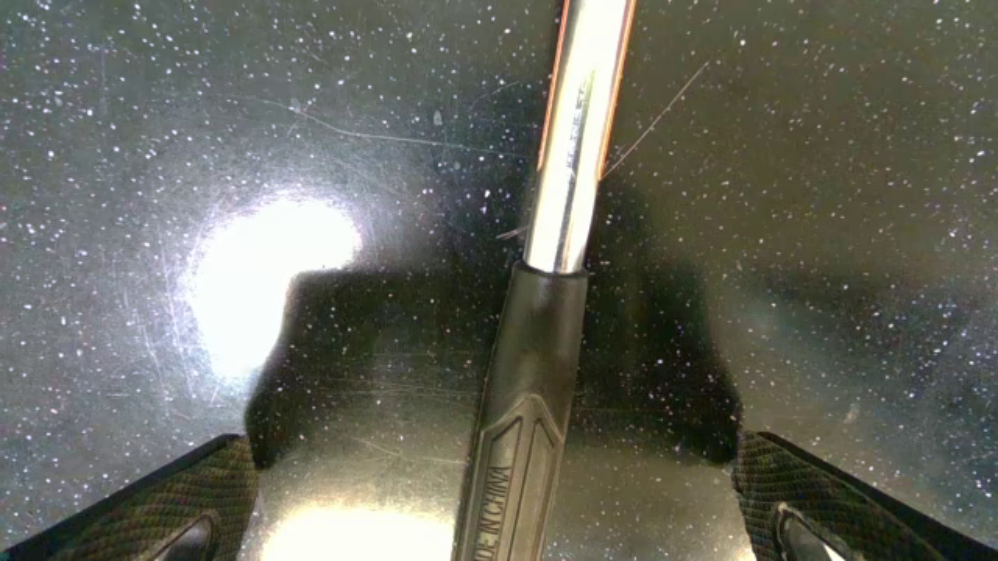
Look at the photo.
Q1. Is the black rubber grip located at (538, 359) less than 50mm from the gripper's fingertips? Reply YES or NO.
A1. YES.

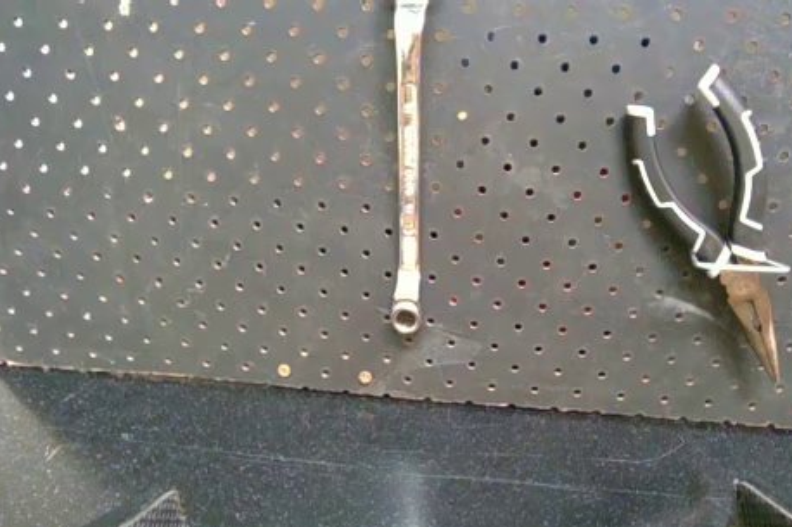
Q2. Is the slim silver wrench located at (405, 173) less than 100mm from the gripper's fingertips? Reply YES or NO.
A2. NO.

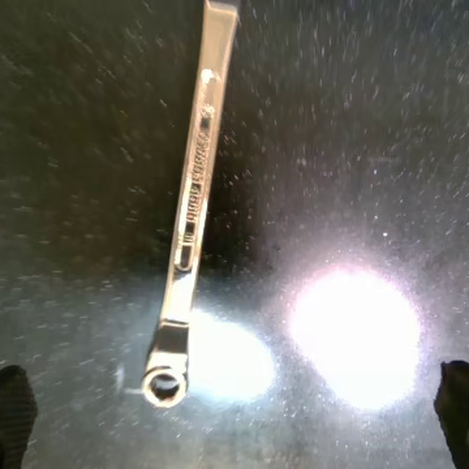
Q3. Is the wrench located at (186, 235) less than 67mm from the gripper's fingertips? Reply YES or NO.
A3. NO.

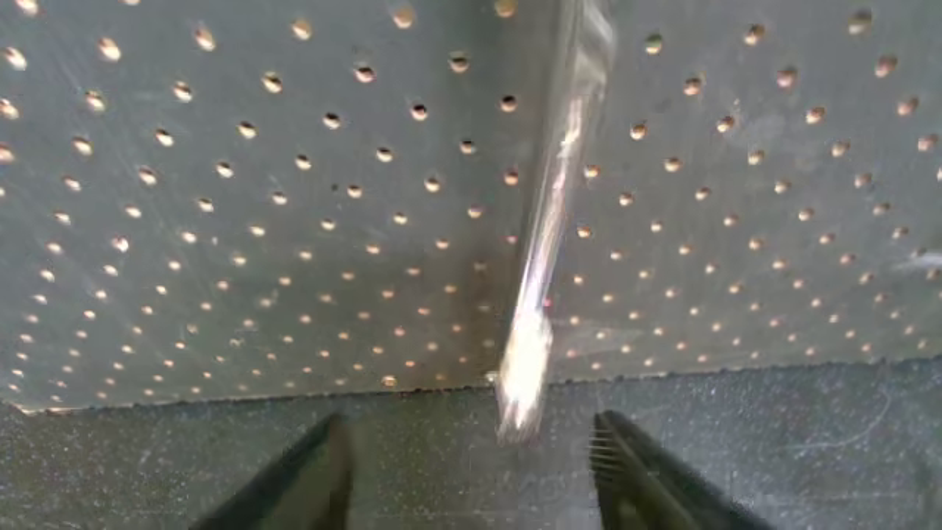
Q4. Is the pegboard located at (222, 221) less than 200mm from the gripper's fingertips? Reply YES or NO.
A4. YES.

